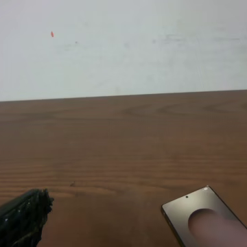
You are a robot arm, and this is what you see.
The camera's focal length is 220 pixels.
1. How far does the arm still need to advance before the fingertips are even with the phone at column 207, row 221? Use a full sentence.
Depth-wise, along the approach, the phone at column 207, row 221 lies in front of the fingers by 4.6 inches.
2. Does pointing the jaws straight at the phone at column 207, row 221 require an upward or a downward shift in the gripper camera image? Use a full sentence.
To be aimed dead at the phone at column 207, row 221, I should move in my camera view down.
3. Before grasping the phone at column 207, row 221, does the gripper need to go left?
no
